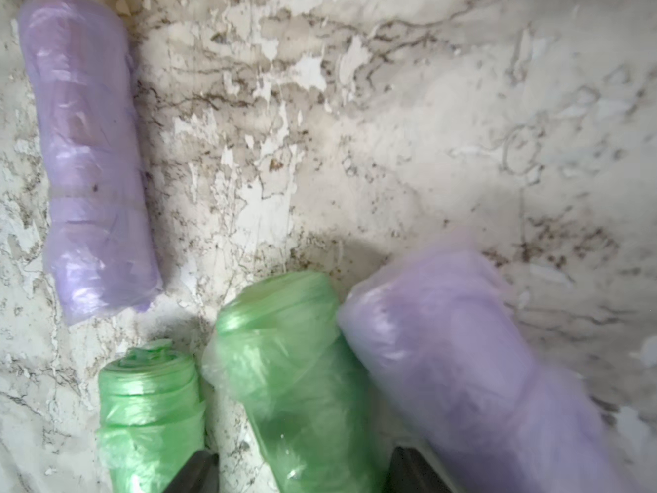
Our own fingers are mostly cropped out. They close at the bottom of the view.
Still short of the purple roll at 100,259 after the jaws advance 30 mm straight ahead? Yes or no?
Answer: yes
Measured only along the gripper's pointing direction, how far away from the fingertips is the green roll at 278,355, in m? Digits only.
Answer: 0.005
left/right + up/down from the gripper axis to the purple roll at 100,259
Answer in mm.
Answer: left: 69 / up: 43
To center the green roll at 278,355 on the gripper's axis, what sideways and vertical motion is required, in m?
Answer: left: 0.005 / up: 0.035
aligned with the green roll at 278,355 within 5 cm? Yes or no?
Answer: yes
